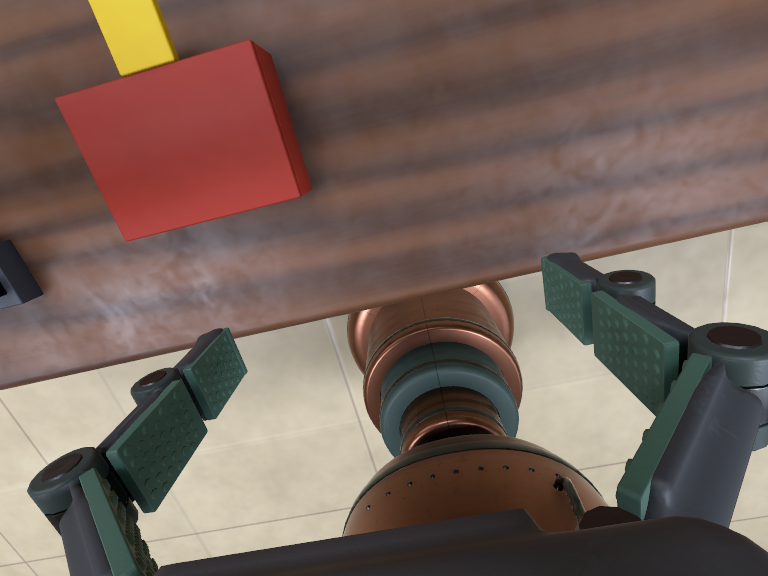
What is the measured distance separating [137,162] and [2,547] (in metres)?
2.552

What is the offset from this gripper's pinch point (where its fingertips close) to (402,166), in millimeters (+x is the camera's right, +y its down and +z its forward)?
(19, -140, 229)

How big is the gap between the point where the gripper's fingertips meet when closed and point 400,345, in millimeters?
695

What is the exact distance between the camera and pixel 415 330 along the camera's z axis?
2.776 ft

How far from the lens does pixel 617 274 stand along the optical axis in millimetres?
125

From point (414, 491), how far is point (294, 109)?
0.444 metres

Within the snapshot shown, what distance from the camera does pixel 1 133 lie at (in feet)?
1.289

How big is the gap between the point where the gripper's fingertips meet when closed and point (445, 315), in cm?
72.6

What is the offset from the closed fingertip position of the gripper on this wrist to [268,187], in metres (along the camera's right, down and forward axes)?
(-0.106, -0.105, 0.180)

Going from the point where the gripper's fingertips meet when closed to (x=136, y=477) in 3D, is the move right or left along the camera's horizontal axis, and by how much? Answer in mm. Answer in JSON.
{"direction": "left", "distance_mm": 71}

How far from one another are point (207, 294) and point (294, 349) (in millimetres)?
977

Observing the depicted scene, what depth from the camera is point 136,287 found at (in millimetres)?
453

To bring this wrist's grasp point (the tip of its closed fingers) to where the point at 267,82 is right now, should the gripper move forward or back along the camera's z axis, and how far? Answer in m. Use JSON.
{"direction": "forward", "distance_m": 0.159}

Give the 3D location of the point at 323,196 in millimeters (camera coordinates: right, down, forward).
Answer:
(-65, -98, 411)

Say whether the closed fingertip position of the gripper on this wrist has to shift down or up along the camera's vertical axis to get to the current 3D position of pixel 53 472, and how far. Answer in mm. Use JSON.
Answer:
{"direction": "down", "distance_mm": 35}

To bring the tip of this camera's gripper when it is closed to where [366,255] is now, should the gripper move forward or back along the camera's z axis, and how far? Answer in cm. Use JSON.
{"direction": "forward", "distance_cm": 26.5}

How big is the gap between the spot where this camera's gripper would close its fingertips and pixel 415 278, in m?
0.277

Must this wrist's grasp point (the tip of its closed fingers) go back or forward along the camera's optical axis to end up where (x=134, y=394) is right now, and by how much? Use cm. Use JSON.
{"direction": "back", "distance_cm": 3.8}

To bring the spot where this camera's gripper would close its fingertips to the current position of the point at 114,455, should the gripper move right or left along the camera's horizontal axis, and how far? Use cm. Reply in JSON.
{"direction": "left", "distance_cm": 7.4}

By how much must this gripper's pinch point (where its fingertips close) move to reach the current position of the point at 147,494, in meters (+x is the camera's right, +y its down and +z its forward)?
(-0.069, 0.047, -0.059)
